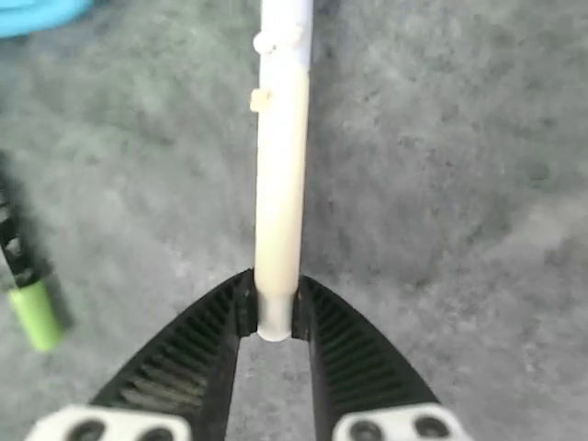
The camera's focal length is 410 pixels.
depth of the point at (146, 172) = 14 cm
sensor-to-point at (563, 186) distance = 14 cm
the point at (465, 135) z distance from camera = 13 cm
the point at (162, 50) camera range = 13 cm
the point at (137, 254) distance to camera = 15 cm
